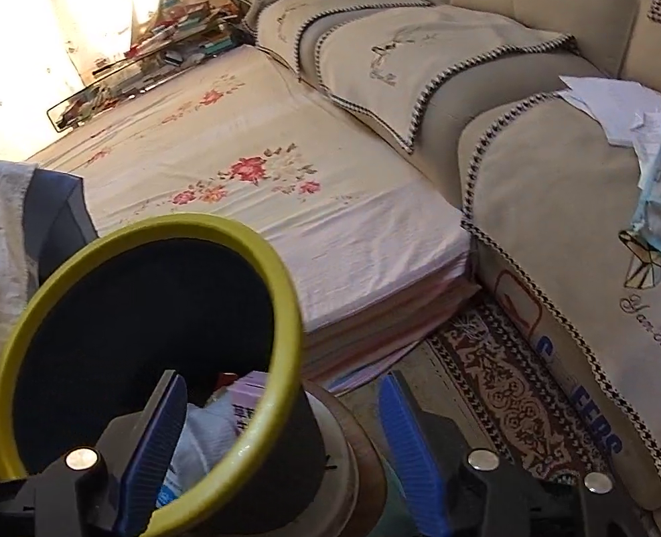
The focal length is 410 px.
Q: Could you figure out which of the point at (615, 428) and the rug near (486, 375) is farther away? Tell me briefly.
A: My answer is the rug near (486, 375).
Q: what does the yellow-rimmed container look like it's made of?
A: plastic, by the look of it
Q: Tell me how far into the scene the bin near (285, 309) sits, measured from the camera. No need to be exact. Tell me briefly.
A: 8 inches, roughly.
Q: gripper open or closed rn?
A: open
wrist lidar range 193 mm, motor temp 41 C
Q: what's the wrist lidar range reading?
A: 193 mm
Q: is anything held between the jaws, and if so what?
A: nothing held
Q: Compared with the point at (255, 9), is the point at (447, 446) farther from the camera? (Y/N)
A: N
